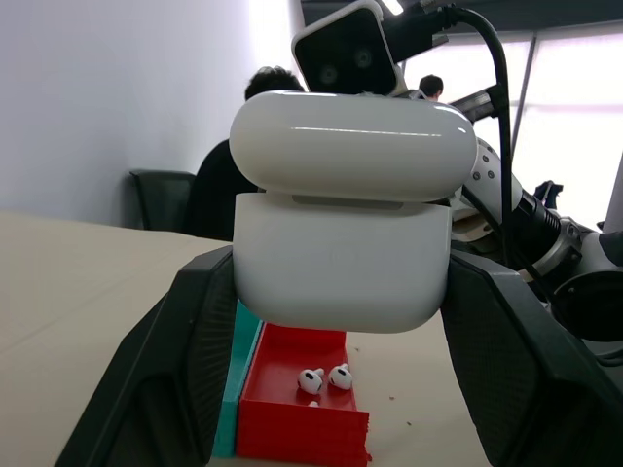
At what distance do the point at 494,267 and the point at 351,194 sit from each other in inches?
1.34

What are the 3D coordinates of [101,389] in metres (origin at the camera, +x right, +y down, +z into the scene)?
(-0.033, 0.024, 0.059)

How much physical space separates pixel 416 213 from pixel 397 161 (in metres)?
0.01

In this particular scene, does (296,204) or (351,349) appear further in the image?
(351,349)

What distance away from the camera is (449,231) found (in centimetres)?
8.8

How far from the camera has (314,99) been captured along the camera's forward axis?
7.9 centimetres

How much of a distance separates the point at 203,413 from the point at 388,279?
45mm

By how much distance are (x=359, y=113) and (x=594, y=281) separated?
0.915ft

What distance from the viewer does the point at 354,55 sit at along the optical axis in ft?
0.59

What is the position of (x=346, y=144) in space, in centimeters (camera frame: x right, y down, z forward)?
(0.7, -1.8, 7.6)

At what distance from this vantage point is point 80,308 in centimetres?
38.8

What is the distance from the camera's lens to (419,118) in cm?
7.7

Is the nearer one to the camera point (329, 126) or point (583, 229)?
point (329, 126)

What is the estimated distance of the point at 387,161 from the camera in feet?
0.25

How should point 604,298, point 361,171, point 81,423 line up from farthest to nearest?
point 604,298, point 361,171, point 81,423

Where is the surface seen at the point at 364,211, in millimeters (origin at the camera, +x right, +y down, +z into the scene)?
(12, -5, 85)

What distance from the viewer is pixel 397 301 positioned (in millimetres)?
84

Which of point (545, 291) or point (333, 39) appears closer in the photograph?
point (333, 39)

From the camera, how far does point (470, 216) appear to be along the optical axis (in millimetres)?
266

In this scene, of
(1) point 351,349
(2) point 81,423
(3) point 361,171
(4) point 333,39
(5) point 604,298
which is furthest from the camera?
(1) point 351,349

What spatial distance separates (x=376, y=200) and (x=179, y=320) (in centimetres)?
4.8

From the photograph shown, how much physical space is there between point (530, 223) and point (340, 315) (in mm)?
244

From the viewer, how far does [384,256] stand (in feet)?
0.28
